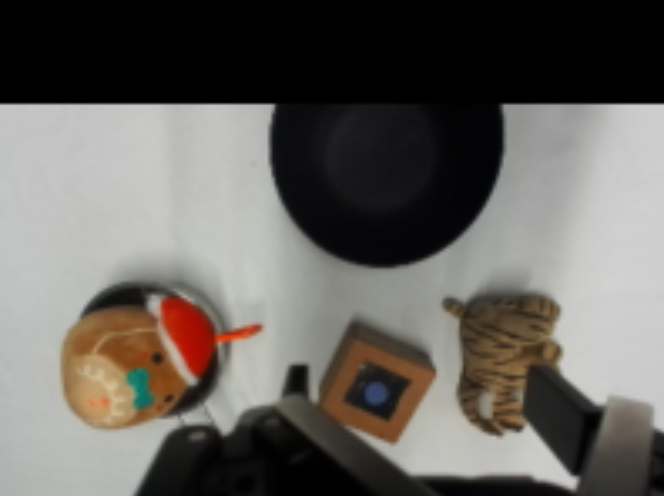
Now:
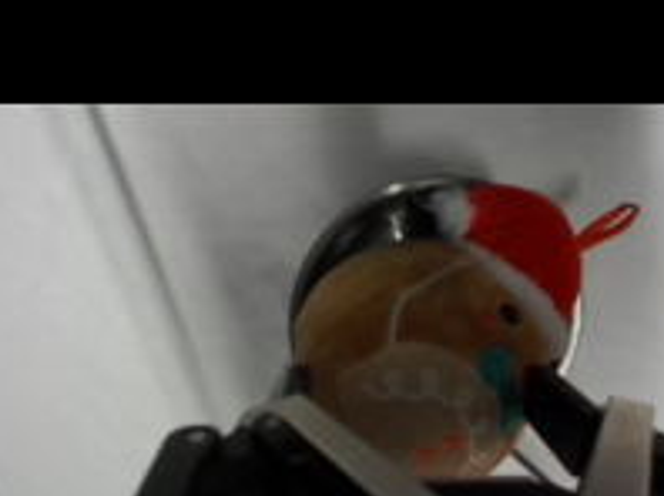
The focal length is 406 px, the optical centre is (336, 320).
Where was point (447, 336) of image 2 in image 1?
[115, 357]
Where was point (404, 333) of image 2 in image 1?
[100, 350]
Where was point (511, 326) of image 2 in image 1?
[154, 363]
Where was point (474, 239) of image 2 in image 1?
[160, 321]
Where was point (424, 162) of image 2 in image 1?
[189, 265]
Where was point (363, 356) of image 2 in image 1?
[77, 354]
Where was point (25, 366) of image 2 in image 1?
out of view
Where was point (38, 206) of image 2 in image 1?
out of view
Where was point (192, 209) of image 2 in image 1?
[58, 245]
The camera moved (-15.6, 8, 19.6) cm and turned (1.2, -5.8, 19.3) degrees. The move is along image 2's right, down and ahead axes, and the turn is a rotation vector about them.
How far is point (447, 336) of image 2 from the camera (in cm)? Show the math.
Same point in image 1: (115, 357)
Lens distortion: small
With the camera's turn undone = (115, 357) rotated by (-1.2, 5.8, -19.3) degrees = (189, 425)
Parallax in x = 189 - 447 = -258 px
Pixels from centre = 189 - 336 = -147 px
Depth = (focal length * move right - pixels from centre * move ahead) / parallax = (406 * (-15.6) - (-147) * 19.6) / (-258) = (-6333.6 - (-2881.2)) / (-258) = -3452.4 / (-258) = 13.4 cm
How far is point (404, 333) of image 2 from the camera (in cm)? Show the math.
Same point in image 1: (100, 350)
Lens distortion: small
With the camera's turn undone = (100, 350) rotated by (-1.2, 5.8, -19.3) degrees = (174, 423)
Parallax in x = 174 - 404 = -230 px
Pixels from centre = 174 - 336 = -162 px
Depth = (focal length * move right - pixels from centre * move ahead) / parallax = (406 * (-15.6) - (-162) * 19.6) / (-230) = (-6333.6 - (-3175.2)) / (-230) = -3158.4 / (-230) = 13.7 cm
